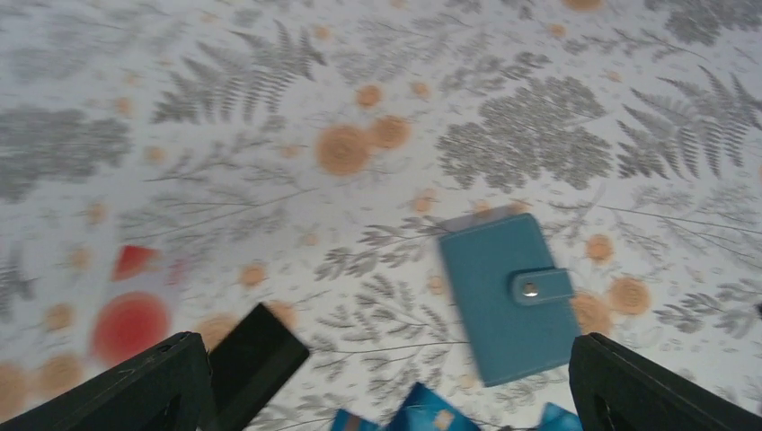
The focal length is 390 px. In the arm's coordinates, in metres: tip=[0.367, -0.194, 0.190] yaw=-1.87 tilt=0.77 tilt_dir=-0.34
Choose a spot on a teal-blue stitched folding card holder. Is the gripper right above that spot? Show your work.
Teal-blue stitched folding card holder: pixel (511, 289)
Where the gripper would land: (381, 351)
Offset right in the picture ~ 0.089 m
Offset up in the picture ~ 0.040 m
Picture right, in the arm's axes = (cos(yaw), sin(yaw)) = (cos(-1.87), sin(-1.87)) = (-0.295, -0.956)
Picture up, in the arm's axes = (-sin(yaw), cos(yaw)) = (0.956, -0.295)
Move = offset right * picture right + offset up * picture up = 0.089 * (-0.295, -0.956) + 0.040 * (0.956, -0.295) = (0.012, -0.097) m
Target = tip + move = (0.367, -0.194) + (0.012, -0.097) = (0.379, -0.291) m
Length of the move = sqrt(0.012**2 + (-0.097)**2) = 0.098 m
Lined up (within 0.02 m)? 0.098 >= 0.02, so no
